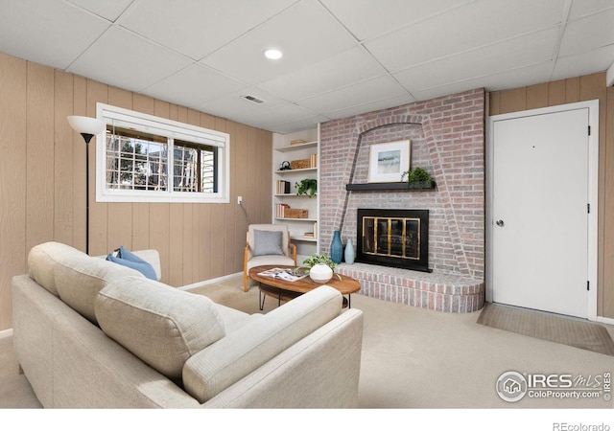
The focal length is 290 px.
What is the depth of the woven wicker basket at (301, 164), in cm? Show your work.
Endpoints: (289, 165), (310, 163)
Real span ~ 35.0 cm
Span in pixels = sqrt((310 - 289)**2 + (165 - 163)**2) = 21 px
Distance from the camera = focal length * real span / span in pixels = 290 * 35.0 / 21 = 483.3 cm
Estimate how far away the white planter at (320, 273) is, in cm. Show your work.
Endpoints: (309, 274), (333, 274)
Real span ~ 22.0 cm
Span in pixels = 333 - 309 = 24 px
Distance from the camera = focal length * real span / span in pixels = 290 * 22.0 / 24 = 265.8 cm
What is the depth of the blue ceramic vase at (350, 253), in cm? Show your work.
Endpoints: (349, 238), (349, 264)
Real span ~ 36.5 cm
Span in pixels = 264 - 238 = 26 px
Distance from the camera = focal length * real span / span in pixels = 290 * 36.5 / 26 = 407.1 cm
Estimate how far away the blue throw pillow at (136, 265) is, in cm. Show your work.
Endpoints: (106, 255), (159, 278)
Real span ~ 41.0 cm
Span in pixels = sqrt((159 - 106)**2 + (278 - 255)**2) = 58 px
Distance from the camera = focal length * real span / span in pixels = 290 * 41.0 / 58 = 205.0 cm
